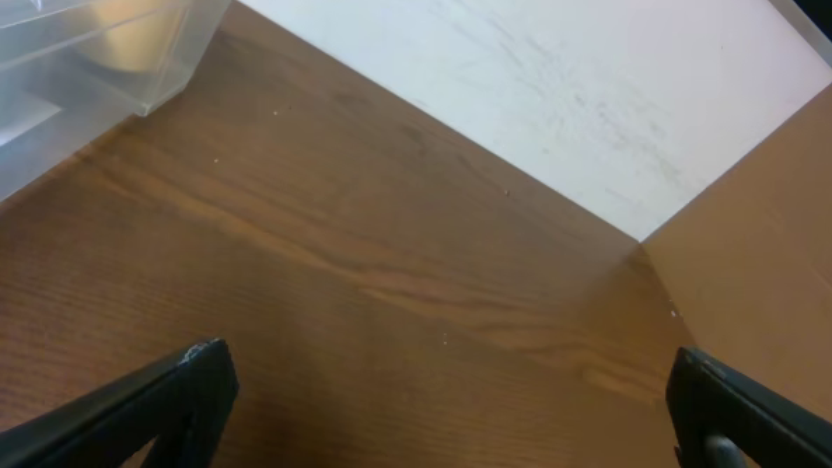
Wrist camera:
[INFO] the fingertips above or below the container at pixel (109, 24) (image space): Below
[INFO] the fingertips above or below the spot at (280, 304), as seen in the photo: Below
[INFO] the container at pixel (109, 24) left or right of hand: Left
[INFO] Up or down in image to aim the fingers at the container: Up
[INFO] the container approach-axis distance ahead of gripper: 133 mm
